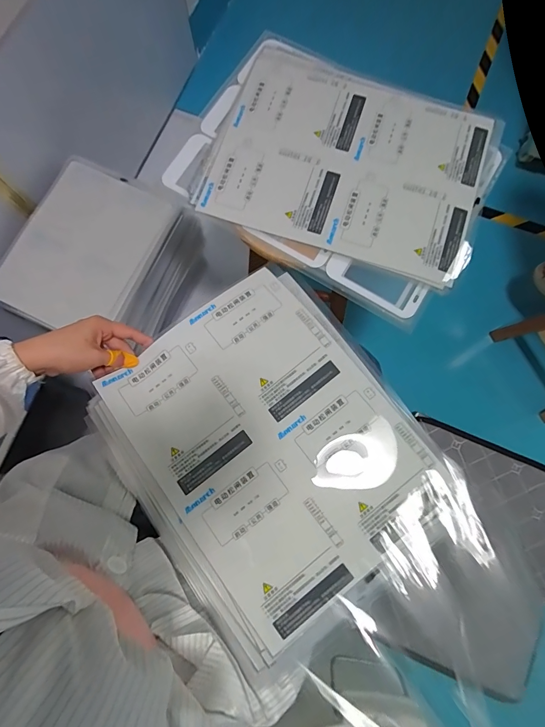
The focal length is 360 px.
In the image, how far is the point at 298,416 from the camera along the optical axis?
44.2cm

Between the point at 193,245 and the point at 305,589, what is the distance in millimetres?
888

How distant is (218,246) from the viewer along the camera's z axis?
107.6cm

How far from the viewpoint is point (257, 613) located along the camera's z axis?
0.474 meters

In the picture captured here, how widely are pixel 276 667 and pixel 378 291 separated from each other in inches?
17.90

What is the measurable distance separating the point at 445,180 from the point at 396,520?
461mm

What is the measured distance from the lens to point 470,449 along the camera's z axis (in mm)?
584

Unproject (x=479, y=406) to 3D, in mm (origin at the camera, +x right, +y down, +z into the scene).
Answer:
(653, 134, 1147)

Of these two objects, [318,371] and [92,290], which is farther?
[92,290]

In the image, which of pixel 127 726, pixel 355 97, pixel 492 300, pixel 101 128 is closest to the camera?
pixel 127 726

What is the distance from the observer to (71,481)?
1.420ft

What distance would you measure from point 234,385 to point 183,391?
0.067m

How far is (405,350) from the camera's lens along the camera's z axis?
1.233m

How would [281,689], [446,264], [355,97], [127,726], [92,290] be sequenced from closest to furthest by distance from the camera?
[127,726] → [281,689] → [446,264] → [355,97] → [92,290]

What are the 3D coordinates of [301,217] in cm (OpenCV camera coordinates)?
(4.1, -20.5, 51.1)

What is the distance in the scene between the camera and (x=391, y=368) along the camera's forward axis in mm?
1255

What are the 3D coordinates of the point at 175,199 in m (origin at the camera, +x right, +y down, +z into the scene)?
(-0.240, -0.407, 0.902)

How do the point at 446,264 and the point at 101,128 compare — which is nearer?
the point at 446,264

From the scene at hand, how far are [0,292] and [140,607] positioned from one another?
0.805m

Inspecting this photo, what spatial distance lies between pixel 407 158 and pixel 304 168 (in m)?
0.149

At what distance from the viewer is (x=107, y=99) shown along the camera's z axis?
1.392 meters

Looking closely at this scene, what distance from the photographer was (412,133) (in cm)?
53.3

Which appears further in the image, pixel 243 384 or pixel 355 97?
pixel 355 97
